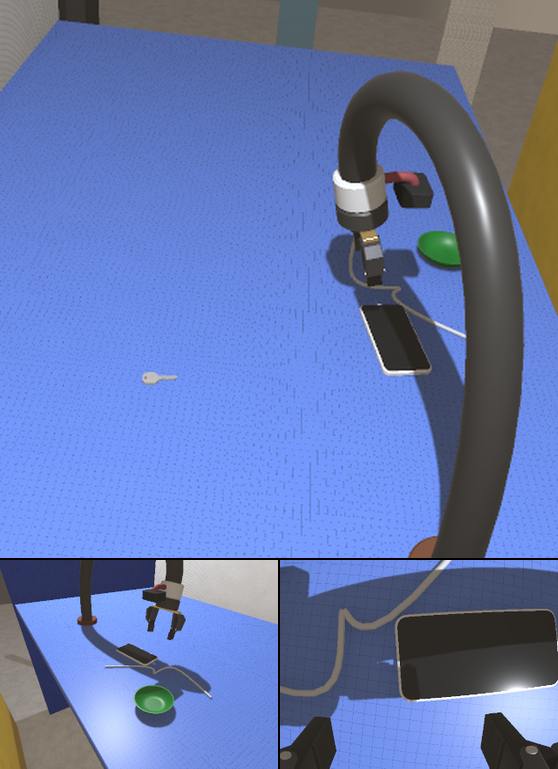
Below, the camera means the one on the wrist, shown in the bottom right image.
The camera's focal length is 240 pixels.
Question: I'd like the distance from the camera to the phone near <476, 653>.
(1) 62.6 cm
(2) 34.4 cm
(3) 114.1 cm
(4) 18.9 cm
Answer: 4

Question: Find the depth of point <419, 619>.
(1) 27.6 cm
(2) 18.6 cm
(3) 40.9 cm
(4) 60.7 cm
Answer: 2

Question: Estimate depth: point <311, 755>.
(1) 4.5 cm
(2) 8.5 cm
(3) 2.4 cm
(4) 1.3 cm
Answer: 2

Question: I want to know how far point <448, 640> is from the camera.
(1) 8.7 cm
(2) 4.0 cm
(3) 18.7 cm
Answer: 3

